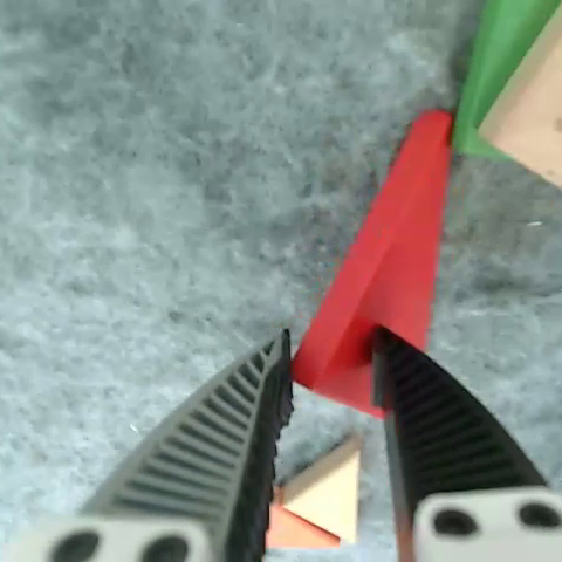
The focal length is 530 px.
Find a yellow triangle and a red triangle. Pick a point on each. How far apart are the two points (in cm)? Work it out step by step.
Yellow triangle: at (323, 494), depth ≈ 15.8 cm
Red triangle: at (413, 190), depth ≈ 10.6 cm
Gap across the image ≈ 8.5 cm
Depth gap = 15.8 − 10.6 = 5.2 cm
Distance = √(gap across the image² + depth gap²) = √(8.5² + 5.2²) = 10.0 cm
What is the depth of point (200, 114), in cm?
9.9
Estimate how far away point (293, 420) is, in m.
0.146
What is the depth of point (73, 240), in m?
0.110
